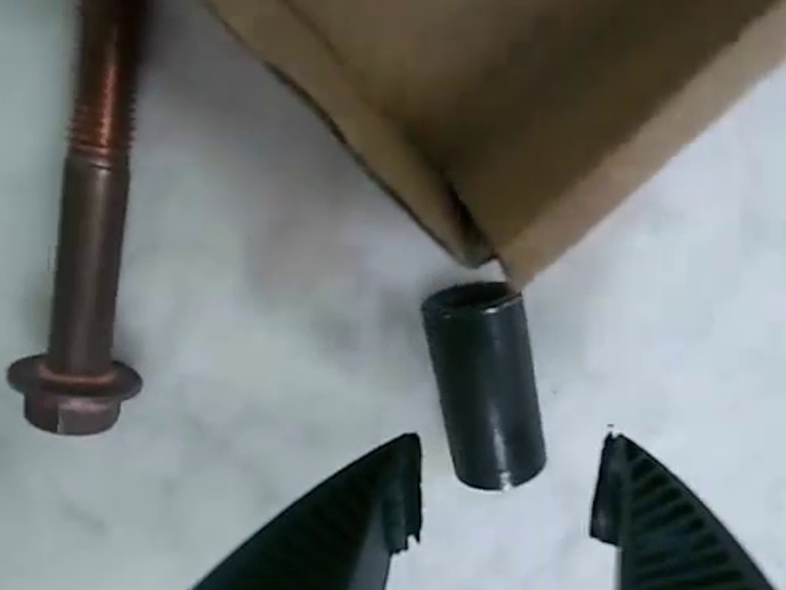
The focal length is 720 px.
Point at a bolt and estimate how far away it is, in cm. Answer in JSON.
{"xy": [88, 200], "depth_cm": 12.4}
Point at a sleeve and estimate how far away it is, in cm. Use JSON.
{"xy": [485, 381], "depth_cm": 13.2}
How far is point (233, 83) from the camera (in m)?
0.124
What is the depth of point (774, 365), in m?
0.148
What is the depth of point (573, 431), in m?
0.150
